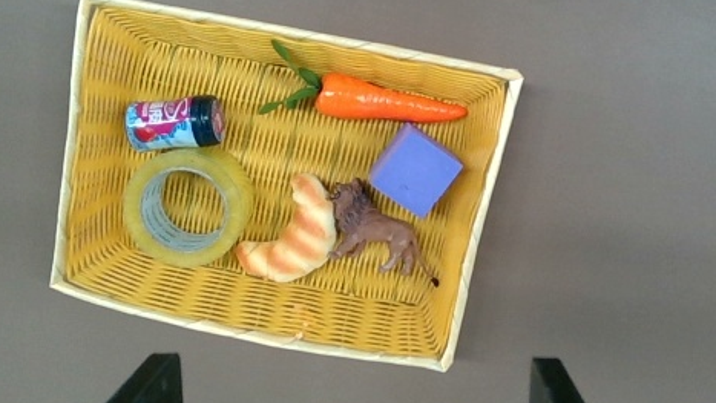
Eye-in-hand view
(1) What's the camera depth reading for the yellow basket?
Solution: 22.3 in
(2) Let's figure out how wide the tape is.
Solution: 4.5 in
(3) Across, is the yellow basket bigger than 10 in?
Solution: Yes
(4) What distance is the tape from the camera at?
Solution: 22.0 in
